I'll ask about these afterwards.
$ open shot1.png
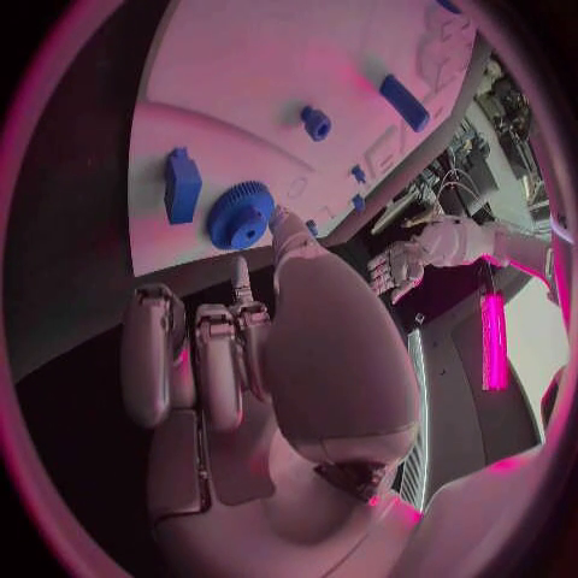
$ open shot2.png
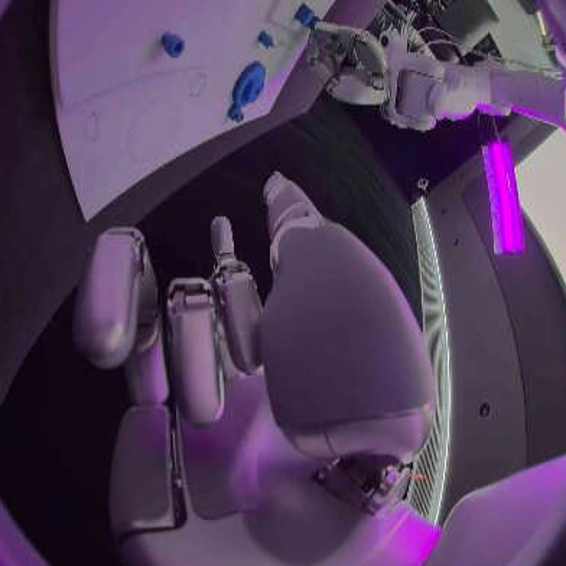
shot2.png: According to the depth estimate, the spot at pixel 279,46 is 20.6 centimetres from the camera.
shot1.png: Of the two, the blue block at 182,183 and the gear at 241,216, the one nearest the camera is the blue block.
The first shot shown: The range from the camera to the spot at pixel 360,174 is 18.6 centimetres.
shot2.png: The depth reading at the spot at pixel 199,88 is 16.0 centimetres.
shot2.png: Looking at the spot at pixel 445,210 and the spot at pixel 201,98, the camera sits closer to the spot at pixel 201,98.
